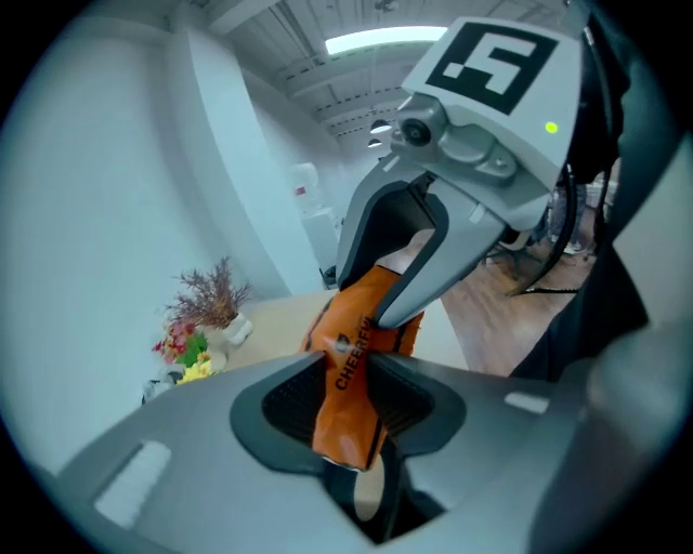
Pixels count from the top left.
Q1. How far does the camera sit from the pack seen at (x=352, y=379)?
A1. 0.100 meters

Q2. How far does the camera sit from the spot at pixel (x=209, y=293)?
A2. 0.383 meters

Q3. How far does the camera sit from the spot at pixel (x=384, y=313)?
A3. 0.094 meters

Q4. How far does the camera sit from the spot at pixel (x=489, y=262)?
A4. 1.455 meters

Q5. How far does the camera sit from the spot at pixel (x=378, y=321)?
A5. 0.100 meters

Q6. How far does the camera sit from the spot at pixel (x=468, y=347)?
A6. 0.907 meters

